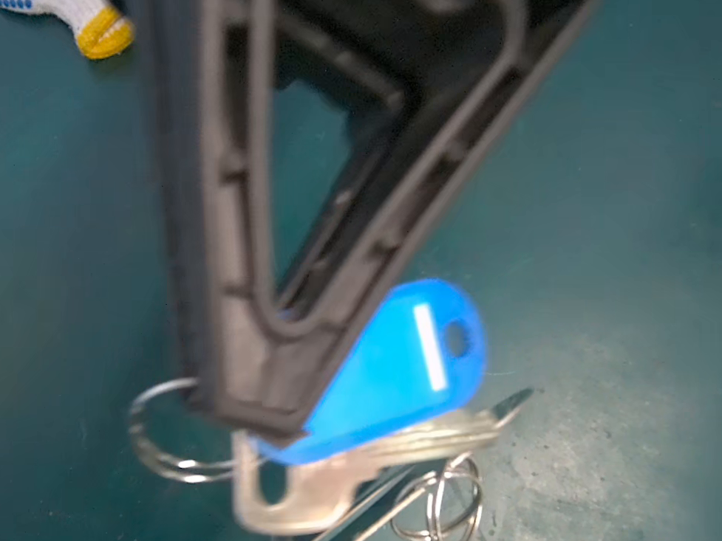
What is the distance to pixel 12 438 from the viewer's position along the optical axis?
0.171 m

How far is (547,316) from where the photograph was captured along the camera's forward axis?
0.219 meters

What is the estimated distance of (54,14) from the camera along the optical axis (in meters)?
0.258

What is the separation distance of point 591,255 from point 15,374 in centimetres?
24.6

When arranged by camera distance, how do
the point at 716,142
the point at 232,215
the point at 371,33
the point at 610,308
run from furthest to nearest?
the point at 716,142 → the point at 610,308 → the point at 371,33 → the point at 232,215

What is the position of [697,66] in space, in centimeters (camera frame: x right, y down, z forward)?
(15.3, -8.3, 28.0)

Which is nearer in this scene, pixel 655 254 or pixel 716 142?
pixel 655 254

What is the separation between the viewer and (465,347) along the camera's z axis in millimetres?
87

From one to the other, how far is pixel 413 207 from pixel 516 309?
0.152 m

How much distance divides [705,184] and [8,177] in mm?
312

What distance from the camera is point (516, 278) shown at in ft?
0.736

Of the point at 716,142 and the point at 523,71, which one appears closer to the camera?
the point at 523,71

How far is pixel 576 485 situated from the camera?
192mm

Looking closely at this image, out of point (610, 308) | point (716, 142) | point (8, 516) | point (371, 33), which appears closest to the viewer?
point (371, 33)

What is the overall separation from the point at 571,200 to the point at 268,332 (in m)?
0.208

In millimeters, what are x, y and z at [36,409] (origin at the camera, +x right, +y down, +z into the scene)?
(-131, 52, 177)

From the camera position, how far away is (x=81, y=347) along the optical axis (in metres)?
0.189

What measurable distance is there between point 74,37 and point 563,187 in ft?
0.800

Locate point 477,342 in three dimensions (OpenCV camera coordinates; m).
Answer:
(0.019, 0.013, 0.088)

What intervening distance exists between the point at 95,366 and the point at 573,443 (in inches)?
7.56

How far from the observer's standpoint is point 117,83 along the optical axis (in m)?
0.245

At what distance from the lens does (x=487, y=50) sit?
8.0 centimetres

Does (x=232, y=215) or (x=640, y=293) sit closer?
(x=232, y=215)
